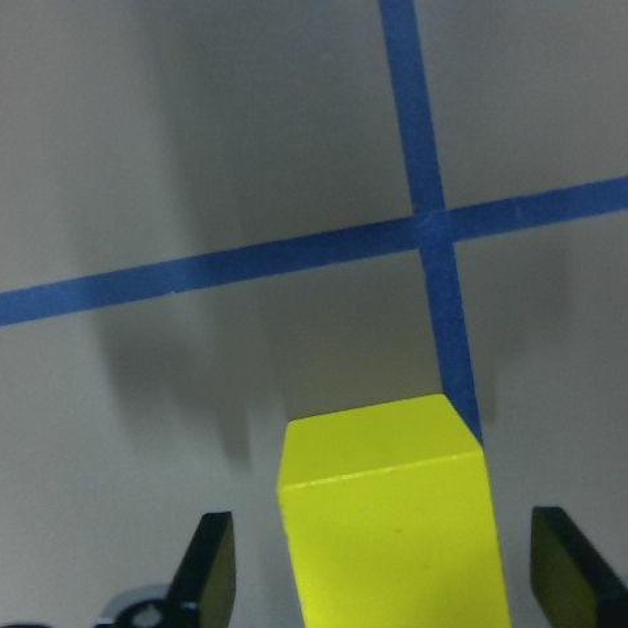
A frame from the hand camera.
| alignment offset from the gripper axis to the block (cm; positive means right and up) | +0.0, +1.6 |
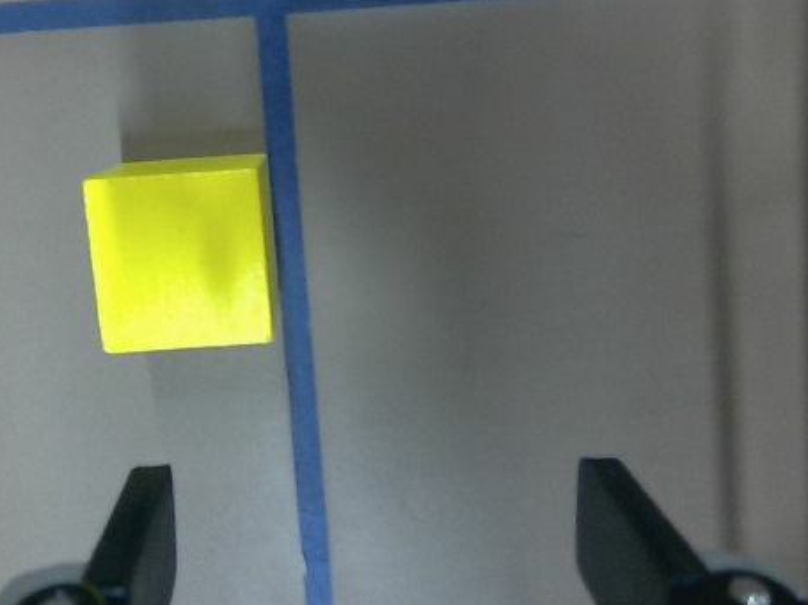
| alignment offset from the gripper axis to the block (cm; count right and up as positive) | -4.9, +4.1 |
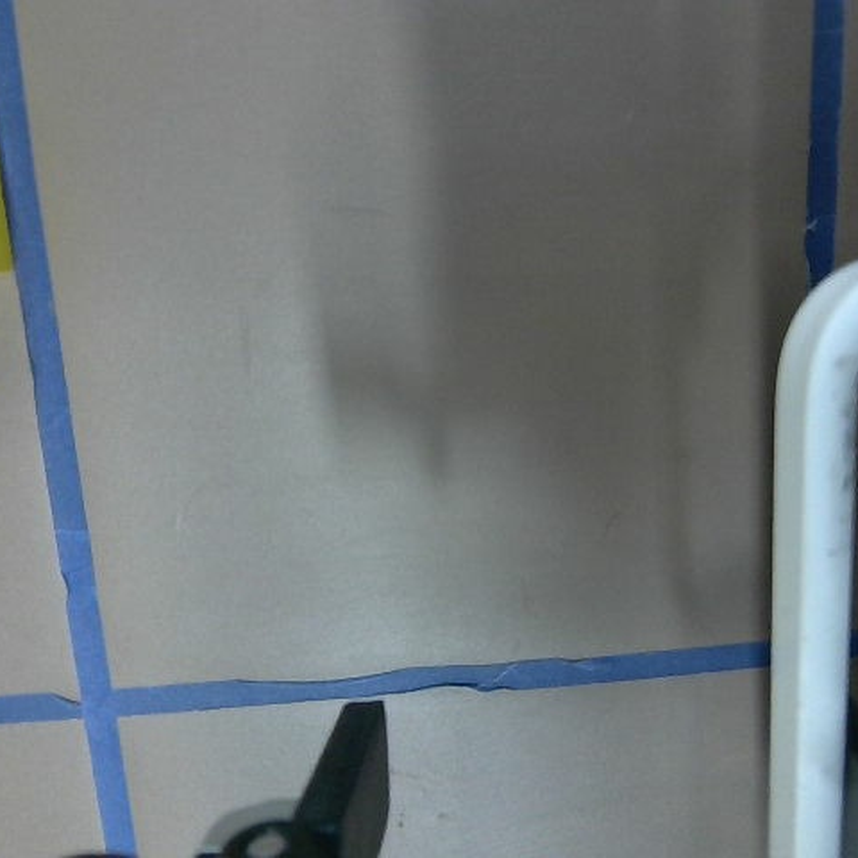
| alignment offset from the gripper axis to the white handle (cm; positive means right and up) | +4.2, +7.7 |
